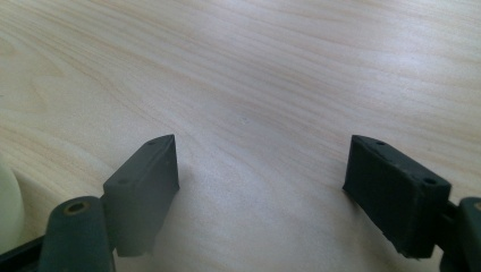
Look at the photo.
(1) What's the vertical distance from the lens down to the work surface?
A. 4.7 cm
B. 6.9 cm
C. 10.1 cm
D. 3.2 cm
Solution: C. 10.1 cm
